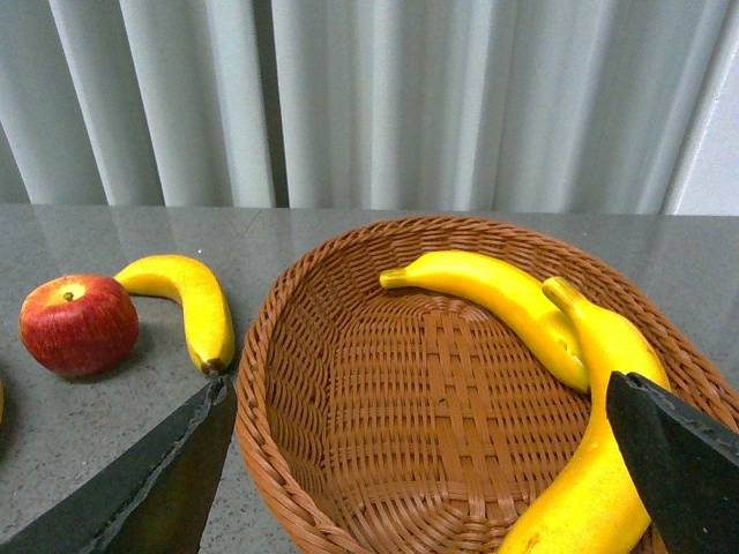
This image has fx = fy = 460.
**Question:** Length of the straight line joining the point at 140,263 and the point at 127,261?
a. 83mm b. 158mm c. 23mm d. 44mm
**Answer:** a.

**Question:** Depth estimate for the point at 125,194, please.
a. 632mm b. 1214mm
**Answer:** a.

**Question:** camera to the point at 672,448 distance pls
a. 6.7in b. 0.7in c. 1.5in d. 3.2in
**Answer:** d.

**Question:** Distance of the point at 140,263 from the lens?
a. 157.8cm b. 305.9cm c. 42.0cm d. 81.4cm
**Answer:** c.

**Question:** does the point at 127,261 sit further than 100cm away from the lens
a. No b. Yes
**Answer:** a.

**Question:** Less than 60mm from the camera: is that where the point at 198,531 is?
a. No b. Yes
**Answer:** a.

